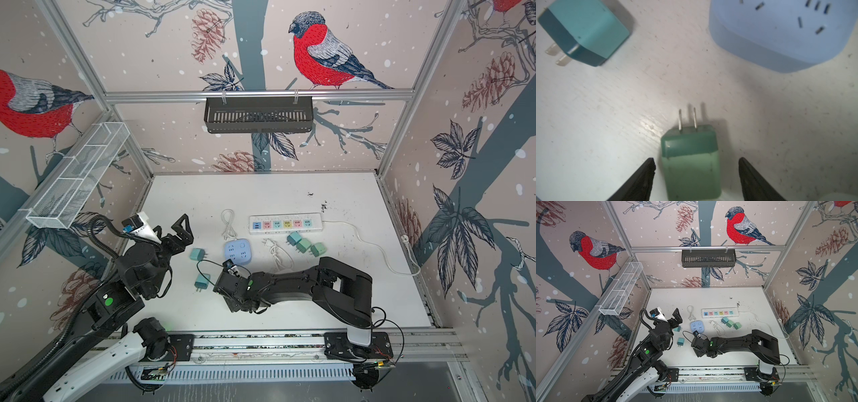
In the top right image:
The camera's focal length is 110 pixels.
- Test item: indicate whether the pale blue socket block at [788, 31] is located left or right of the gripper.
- Right, as far as I can tell.
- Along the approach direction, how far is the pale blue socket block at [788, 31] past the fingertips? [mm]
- Roughly 24 mm ahead of the tips.
